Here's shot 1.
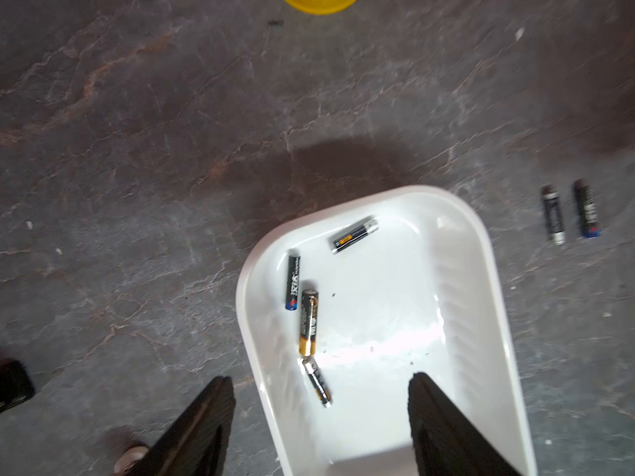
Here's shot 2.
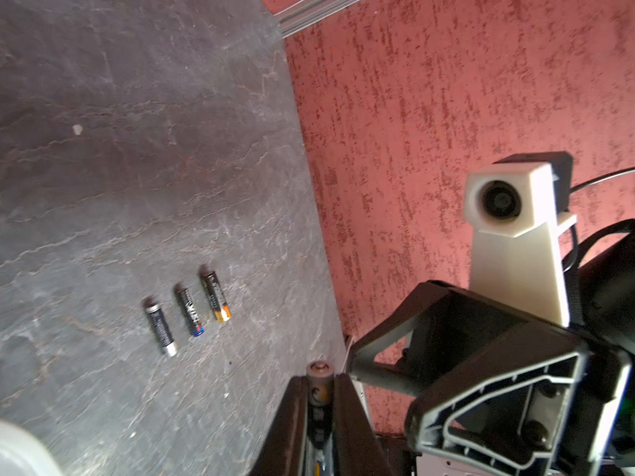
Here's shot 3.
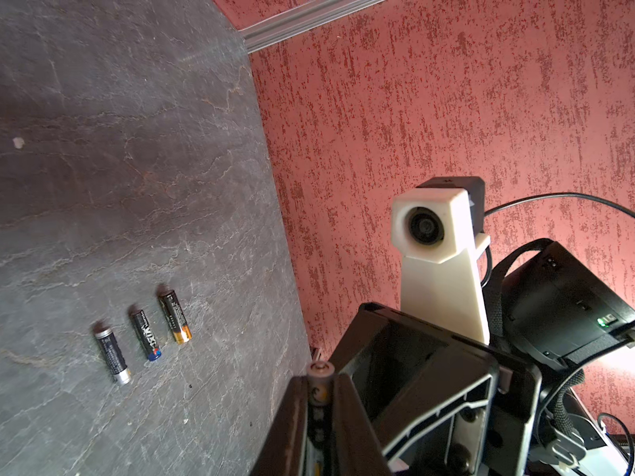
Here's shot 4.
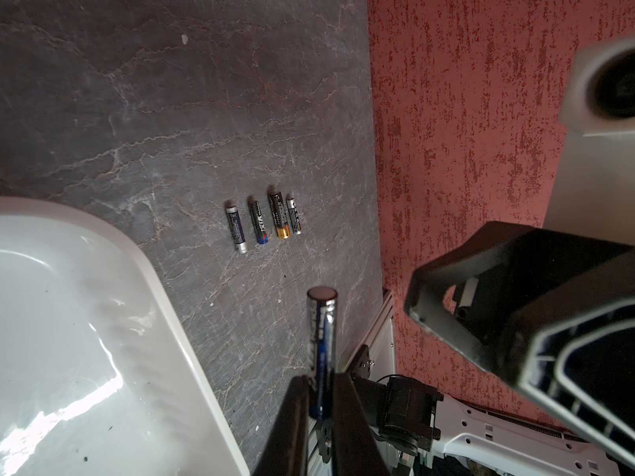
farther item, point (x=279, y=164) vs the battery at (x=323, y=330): point (x=279, y=164)
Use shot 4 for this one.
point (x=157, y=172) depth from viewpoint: 19.4 cm
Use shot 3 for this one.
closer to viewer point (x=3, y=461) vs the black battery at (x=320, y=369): the black battery at (x=320, y=369)
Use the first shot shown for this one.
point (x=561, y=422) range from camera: 25.3 cm
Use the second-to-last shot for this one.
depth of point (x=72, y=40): 21.5 cm
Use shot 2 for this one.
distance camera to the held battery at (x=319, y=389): 8.6 cm
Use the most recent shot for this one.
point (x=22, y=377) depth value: 13.6 cm
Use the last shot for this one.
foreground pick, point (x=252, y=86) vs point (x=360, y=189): point (x=252, y=86)
